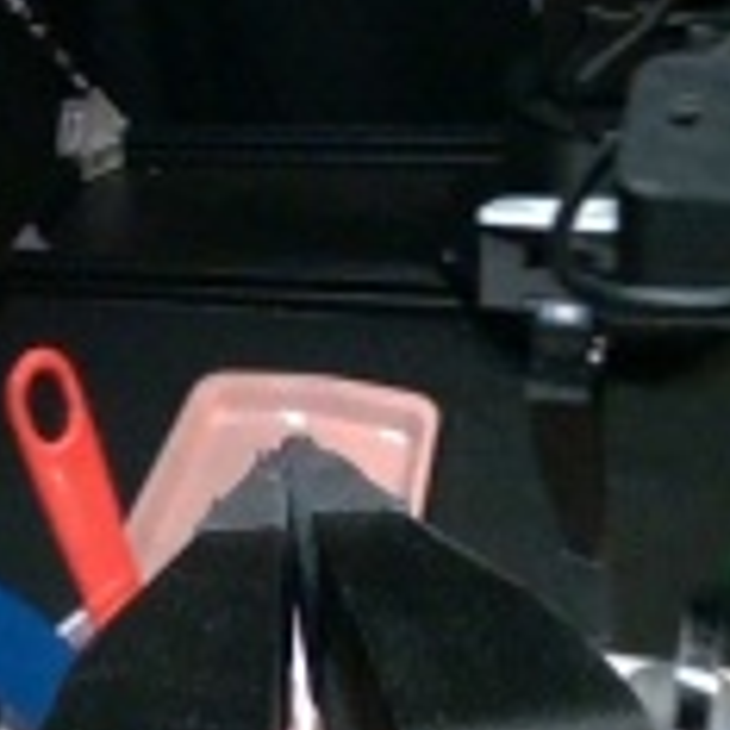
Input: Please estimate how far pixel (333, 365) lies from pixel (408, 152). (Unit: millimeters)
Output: Just about 211 mm.
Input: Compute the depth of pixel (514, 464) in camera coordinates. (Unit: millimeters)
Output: About 520 mm from the camera.
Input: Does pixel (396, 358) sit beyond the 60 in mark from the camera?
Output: no
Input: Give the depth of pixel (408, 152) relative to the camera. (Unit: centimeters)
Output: That's 75.5 cm.
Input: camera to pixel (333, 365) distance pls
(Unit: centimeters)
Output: It's roughly 59.0 cm from the lens.
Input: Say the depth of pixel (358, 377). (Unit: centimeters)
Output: About 58.0 cm.
